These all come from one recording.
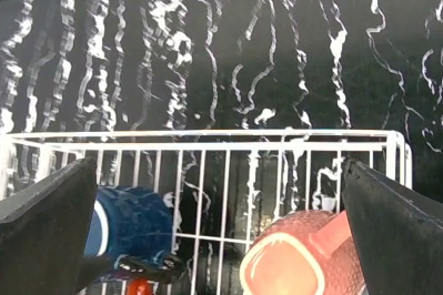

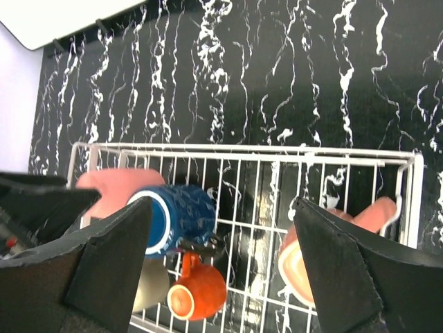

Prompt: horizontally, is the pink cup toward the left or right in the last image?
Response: left

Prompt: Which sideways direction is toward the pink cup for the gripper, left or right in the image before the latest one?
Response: right

